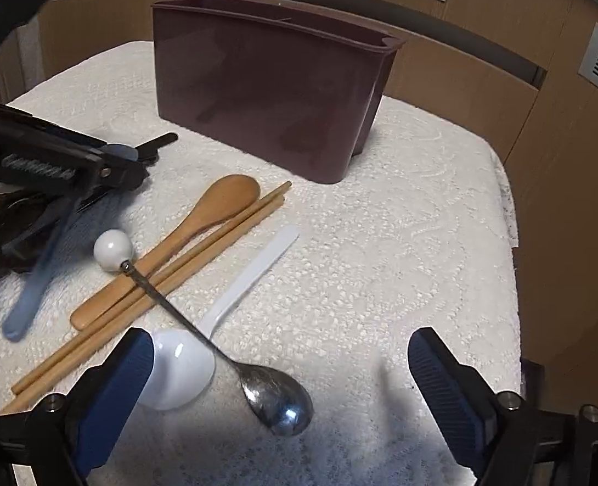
the point at (122,88) vs the metal spoon at (277,398) farther:
the point at (122,88)
the point at (339,450) z-depth:
12.1 centimetres
far object the point at (148,267) vs the point at (421,355):
the point at (148,267)
proximity winner the point at (67,19) vs the point at (524,78):
the point at (524,78)
measured depth of the point at (69,116):
25.3 centimetres
